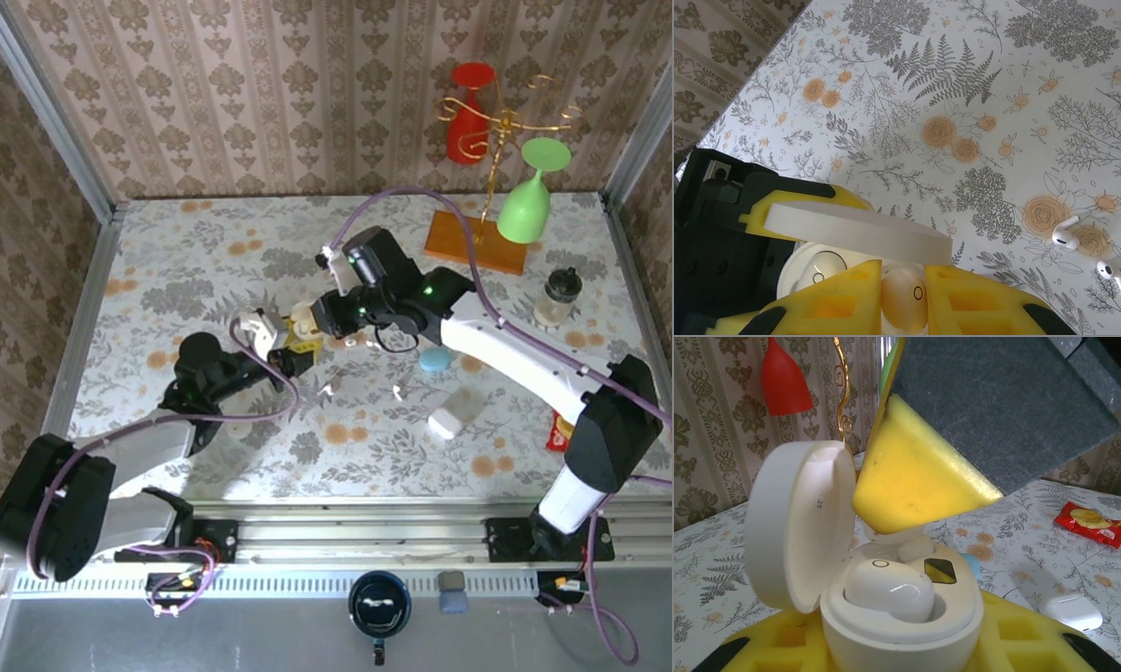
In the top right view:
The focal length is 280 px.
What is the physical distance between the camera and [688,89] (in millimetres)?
519

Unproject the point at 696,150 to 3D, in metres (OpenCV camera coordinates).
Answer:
(-0.095, -0.008, 0.133)

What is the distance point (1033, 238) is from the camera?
0.27m

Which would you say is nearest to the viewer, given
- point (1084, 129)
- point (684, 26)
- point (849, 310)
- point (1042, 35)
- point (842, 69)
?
point (849, 310)

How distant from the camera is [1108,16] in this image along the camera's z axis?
305mm

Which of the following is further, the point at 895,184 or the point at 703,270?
the point at 895,184

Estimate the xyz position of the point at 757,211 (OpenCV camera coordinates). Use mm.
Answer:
(-58, 18, 117)

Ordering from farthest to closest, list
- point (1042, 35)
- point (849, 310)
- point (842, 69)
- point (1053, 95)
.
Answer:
point (842, 69) > point (1042, 35) > point (1053, 95) > point (849, 310)

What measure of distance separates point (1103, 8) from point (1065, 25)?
0.04 meters

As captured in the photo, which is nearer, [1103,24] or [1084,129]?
[1084,129]

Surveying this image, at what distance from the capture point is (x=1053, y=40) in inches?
12.62

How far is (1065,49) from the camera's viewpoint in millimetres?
312

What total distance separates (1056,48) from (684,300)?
38.4 cm

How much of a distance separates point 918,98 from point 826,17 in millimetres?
247

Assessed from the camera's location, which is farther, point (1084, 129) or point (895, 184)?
point (895, 184)

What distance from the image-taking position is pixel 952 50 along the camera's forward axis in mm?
366

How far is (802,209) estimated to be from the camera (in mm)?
80

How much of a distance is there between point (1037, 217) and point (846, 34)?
14.97 inches

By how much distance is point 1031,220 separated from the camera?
10.92 inches

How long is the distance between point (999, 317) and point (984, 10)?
39.9 centimetres

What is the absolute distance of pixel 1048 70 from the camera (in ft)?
1.03

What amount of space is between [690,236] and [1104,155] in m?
0.33

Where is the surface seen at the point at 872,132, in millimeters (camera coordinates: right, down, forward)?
(-34, -46, 376)
